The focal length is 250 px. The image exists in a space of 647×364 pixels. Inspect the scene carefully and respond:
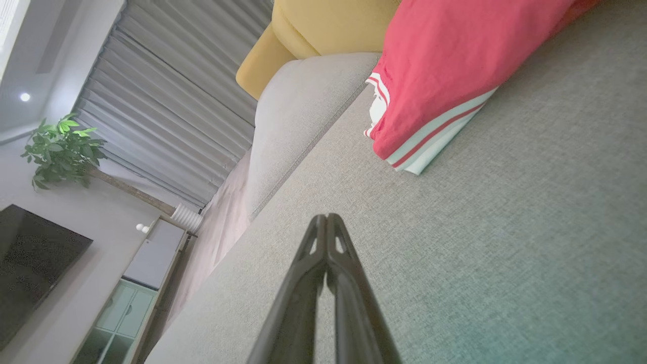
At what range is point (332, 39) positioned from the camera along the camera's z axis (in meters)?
0.921

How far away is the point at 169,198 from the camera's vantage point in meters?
3.570

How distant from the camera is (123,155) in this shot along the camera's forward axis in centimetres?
342.4

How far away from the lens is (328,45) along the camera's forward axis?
1.039 metres

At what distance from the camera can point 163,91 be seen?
3.165m

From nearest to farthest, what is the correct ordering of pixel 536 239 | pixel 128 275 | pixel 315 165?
1. pixel 536 239
2. pixel 315 165
3. pixel 128 275

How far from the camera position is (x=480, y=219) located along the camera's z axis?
0.473 feet

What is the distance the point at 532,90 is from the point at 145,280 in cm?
275.0

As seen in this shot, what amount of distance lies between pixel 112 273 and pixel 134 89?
2287 millimetres

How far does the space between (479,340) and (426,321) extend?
0.089 feet

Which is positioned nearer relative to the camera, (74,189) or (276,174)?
(276,174)

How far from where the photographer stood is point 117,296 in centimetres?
191.0

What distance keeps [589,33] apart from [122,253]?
3.372 metres

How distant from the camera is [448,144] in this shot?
18.9 cm

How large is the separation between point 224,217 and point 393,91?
8.206 ft

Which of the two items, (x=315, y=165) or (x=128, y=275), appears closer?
(x=315, y=165)

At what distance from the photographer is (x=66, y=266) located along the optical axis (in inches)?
80.08

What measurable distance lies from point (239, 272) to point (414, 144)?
0.286 meters

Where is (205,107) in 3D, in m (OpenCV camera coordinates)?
(-1.611, -1.282, 3.349)

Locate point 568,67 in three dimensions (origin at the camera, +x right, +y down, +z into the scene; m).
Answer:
(0.156, -0.085, 0.150)

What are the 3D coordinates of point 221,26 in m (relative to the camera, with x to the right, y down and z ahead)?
(-1.248, -2.134, 2.965)

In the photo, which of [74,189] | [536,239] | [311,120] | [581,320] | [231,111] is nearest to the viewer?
[581,320]

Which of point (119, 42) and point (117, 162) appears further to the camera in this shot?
point (117, 162)
